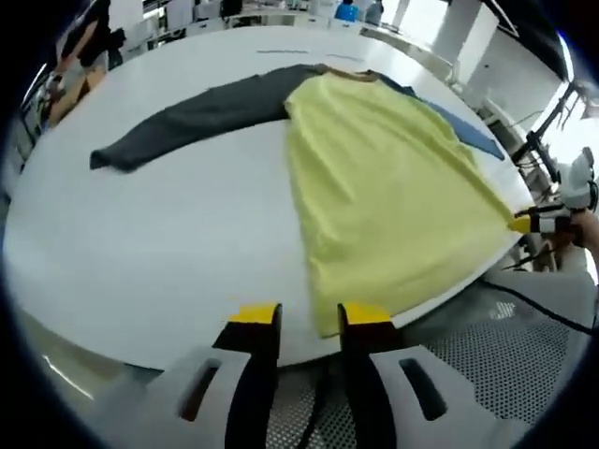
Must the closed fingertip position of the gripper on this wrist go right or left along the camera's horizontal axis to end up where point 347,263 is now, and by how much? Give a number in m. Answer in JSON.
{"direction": "right", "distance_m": 0.032}

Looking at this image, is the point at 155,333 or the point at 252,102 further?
the point at 252,102

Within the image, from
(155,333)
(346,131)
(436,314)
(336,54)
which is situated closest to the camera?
(155,333)

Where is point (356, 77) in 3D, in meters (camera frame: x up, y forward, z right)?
(0.272, 0.298, 0.091)

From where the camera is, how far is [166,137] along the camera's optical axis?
175 millimetres

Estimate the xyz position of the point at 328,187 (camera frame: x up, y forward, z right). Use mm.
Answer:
(29, 172, 18)

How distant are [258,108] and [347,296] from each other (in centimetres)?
22.8

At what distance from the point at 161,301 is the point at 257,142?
0.566 ft

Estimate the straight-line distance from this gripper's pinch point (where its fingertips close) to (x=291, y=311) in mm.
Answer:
14

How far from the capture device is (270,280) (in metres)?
0.13

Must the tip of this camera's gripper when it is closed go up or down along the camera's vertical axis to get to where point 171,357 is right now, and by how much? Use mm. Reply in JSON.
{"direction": "down", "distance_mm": 50}

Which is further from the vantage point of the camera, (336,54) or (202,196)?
(336,54)

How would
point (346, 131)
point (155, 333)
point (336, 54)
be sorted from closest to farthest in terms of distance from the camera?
point (155, 333)
point (346, 131)
point (336, 54)

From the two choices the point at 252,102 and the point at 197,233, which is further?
the point at 252,102

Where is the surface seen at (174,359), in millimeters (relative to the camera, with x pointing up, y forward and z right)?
(-101, 93, -97)

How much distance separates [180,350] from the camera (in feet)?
0.32

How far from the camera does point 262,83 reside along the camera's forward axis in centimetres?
24.6

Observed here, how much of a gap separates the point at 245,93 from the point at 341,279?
0.26 m

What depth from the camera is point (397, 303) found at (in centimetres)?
13.4

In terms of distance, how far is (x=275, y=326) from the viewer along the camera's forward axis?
0.08 meters

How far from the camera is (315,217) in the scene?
15.8 centimetres

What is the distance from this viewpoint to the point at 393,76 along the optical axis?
0.38 m

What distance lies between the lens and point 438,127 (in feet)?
0.88

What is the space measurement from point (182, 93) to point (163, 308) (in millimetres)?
319

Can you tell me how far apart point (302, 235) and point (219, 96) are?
0.756 feet

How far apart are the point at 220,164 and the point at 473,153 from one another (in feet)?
1.39

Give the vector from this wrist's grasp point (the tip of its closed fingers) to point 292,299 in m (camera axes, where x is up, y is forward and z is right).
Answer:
(-0.004, 0.005, -0.008)
